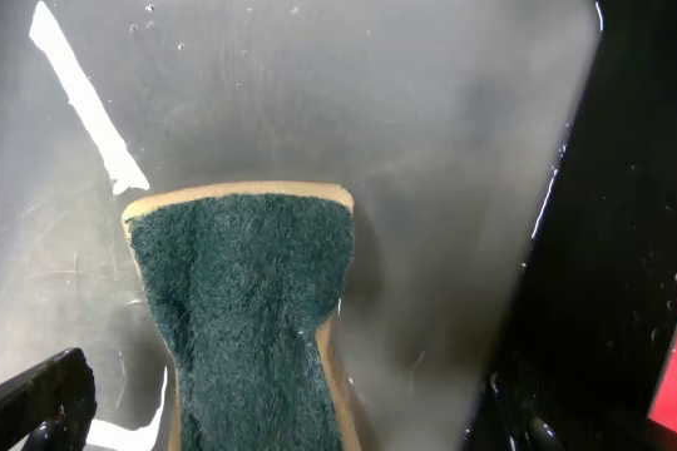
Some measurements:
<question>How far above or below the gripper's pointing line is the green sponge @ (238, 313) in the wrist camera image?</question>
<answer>Up 1.6 centimeters.</answer>
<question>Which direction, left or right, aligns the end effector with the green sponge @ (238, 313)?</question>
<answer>Left.</answer>
